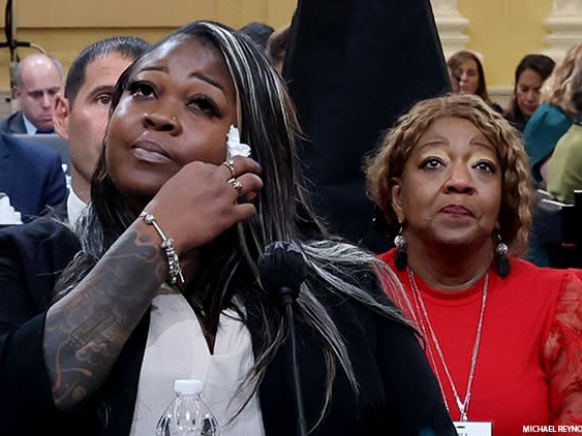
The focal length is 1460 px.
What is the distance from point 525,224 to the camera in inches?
124

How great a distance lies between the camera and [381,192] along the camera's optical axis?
3.10m

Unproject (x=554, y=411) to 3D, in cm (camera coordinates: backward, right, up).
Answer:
(-296, 54, -39)

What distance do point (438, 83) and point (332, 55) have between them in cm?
23

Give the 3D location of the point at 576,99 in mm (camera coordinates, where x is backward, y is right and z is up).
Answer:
(-5620, 1100, 456)

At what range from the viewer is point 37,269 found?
202cm

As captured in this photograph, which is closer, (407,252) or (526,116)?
(407,252)

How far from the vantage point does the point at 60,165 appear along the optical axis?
5.37m

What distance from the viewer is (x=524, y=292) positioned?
3076mm

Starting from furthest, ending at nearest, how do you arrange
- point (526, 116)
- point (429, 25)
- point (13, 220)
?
point (526, 116) > point (13, 220) > point (429, 25)

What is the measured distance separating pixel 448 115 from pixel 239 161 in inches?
46.9

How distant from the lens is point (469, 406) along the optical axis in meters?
2.94

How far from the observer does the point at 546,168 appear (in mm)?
6831

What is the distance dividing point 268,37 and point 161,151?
12.7 ft

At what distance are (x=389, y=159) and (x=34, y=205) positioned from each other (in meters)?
2.51

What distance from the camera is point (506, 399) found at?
2.92m

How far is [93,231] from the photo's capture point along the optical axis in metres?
2.09

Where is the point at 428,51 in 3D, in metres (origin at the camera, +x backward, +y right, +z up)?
(-2.77, 0.26, 0.32)

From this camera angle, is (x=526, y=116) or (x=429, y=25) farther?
(x=526, y=116)

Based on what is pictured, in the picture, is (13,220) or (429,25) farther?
(13,220)

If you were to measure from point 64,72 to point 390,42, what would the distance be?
7267mm

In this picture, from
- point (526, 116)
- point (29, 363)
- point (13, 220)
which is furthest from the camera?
point (526, 116)

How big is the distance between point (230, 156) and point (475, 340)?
3.94 feet
